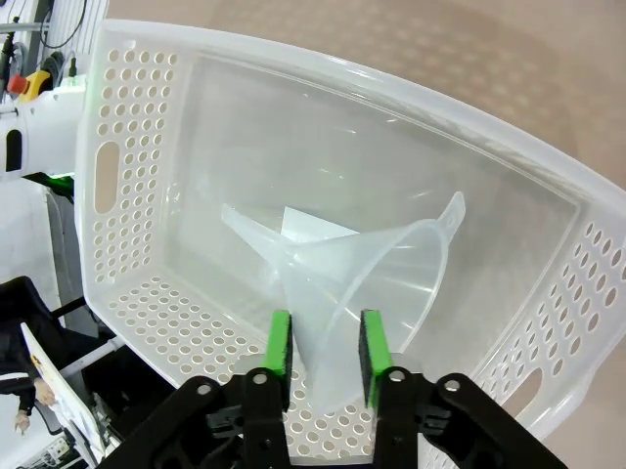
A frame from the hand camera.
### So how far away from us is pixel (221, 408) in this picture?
Maybe 9.2 cm.

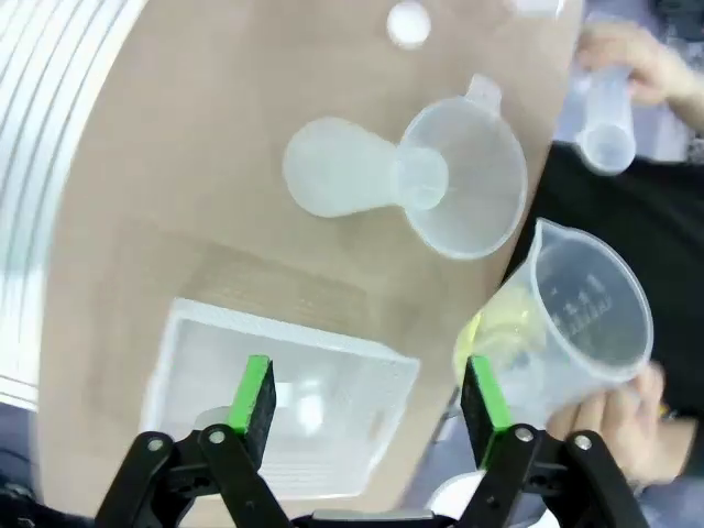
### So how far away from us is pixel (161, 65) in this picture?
Maybe 30.9 cm.

